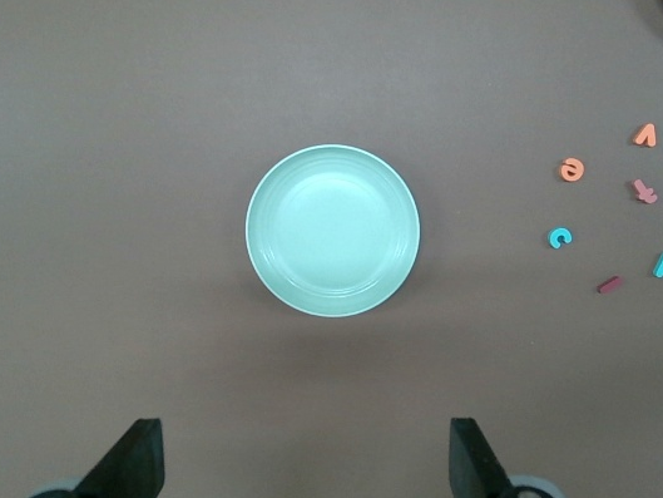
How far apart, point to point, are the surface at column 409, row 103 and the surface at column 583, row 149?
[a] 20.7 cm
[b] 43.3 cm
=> a
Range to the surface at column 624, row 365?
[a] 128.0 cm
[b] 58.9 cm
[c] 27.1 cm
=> b
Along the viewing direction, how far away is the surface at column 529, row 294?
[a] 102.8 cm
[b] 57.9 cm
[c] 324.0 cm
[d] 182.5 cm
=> b
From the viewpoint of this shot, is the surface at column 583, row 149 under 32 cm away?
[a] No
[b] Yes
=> a
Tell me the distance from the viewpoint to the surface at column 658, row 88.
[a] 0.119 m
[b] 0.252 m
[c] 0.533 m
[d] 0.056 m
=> c
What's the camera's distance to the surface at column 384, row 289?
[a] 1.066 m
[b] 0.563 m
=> b
